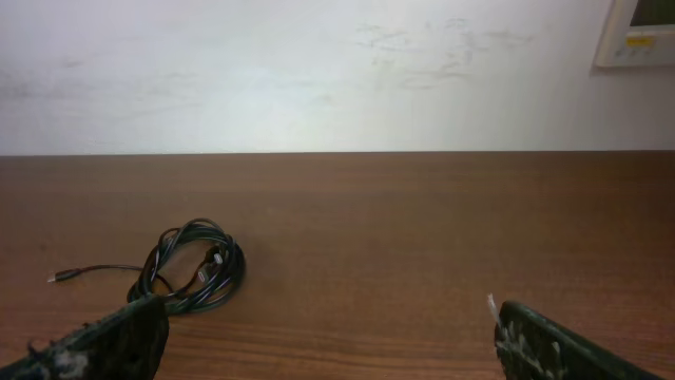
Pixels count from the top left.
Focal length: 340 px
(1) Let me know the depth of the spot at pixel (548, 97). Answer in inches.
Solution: ~22.1 in.
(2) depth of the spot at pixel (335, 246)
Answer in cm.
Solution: ~39.5 cm.
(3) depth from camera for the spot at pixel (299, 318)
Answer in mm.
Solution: ~309 mm.
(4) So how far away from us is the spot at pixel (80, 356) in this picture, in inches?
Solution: ~2.5 in.
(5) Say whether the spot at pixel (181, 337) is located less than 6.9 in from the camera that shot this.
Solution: No.
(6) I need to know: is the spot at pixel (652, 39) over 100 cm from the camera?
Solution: No.
